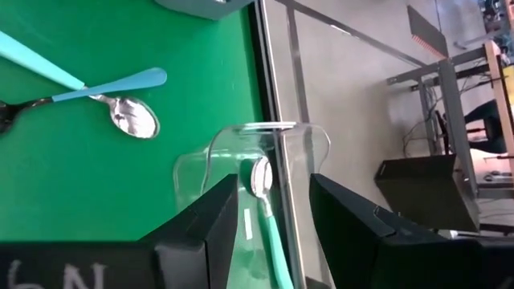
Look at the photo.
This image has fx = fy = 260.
- remaining stroke from the fingertips to the teal-handled spoon at [259, 178]: 22.1 cm
- hand lateral shift for the teal-handled spoon at [259, 178]: 0.6 cm to the left
